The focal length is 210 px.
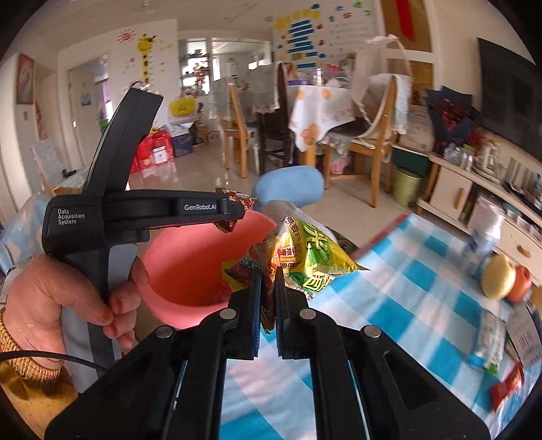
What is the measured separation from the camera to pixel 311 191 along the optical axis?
65.4 centimetres

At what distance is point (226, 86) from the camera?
1.34m

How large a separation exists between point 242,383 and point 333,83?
1478 millimetres

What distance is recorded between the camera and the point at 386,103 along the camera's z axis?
909 millimetres

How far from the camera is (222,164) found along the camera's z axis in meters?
2.19

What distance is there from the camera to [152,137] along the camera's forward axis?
234.6 cm

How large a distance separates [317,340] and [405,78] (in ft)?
5.78

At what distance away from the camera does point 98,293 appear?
91mm

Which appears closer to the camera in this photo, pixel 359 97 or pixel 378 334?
pixel 378 334

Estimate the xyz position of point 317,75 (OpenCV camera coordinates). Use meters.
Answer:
(0.307, -0.904, 1.031)

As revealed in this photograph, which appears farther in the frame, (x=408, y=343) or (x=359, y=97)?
(x=359, y=97)

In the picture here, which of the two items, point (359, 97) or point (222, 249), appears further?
point (359, 97)

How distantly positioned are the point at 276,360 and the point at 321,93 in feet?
4.28

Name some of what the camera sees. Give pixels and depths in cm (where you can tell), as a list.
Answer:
- white bottle (484, 237)
- dining table (322, 112): 111.1 cm
- green-white packet (491, 342)
- blue-and-white checked cloth (407, 305): 22.7 cm
- small red wrapper (508, 386)
- yellow-green snack bag (312, 257): 12.4 cm

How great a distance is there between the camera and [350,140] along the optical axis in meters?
1.20

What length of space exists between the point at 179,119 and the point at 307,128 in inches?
90.35

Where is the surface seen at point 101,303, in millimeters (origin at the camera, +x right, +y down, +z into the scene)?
(-104, 51, 91)

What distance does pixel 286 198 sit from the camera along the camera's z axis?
60.6cm
